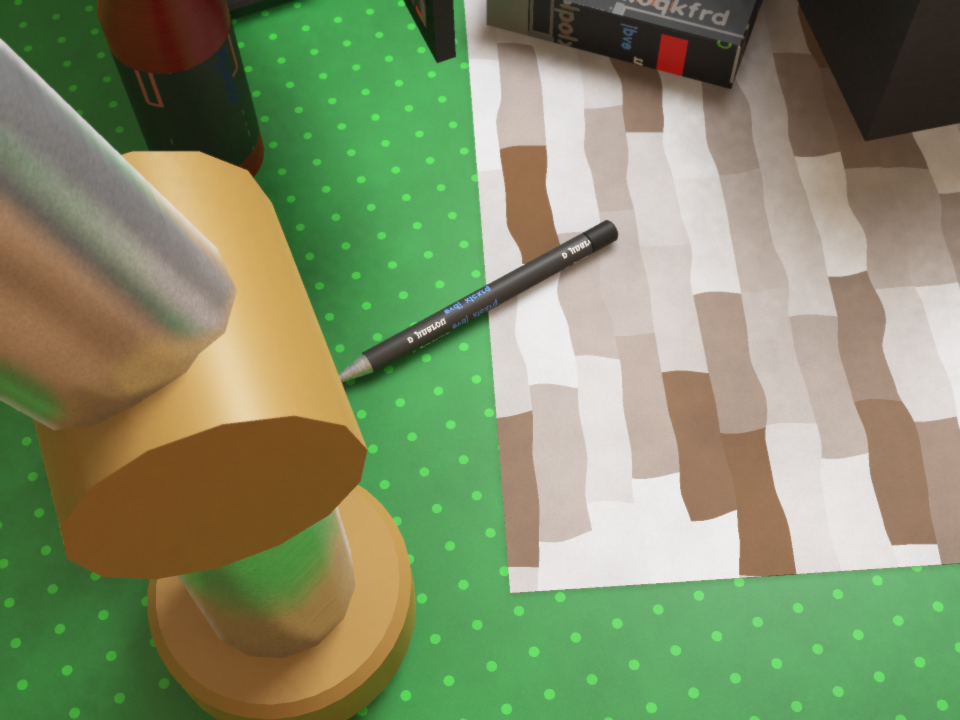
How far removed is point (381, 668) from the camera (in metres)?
0.439

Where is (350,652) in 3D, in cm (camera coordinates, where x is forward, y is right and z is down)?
(43.4, -4.5, 10.1)

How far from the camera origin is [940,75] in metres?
0.553

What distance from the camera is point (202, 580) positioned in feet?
1.201

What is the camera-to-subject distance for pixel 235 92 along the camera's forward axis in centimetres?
53.4

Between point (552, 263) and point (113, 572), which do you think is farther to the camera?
point (552, 263)

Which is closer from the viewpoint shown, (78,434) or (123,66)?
(78,434)

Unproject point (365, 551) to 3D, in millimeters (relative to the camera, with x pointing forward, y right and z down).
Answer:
(452, -41, 69)

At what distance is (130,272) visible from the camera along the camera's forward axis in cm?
24.3

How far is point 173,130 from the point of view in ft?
1.748

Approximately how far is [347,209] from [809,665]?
27.9 cm

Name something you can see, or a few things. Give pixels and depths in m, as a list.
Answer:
- pen (481,301): 0.533 m

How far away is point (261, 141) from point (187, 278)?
1.088ft

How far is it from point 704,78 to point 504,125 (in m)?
0.099

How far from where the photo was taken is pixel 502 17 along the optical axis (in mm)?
614

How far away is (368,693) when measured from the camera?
446mm

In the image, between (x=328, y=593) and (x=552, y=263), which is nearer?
(x=328, y=593)

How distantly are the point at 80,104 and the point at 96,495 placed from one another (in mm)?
386
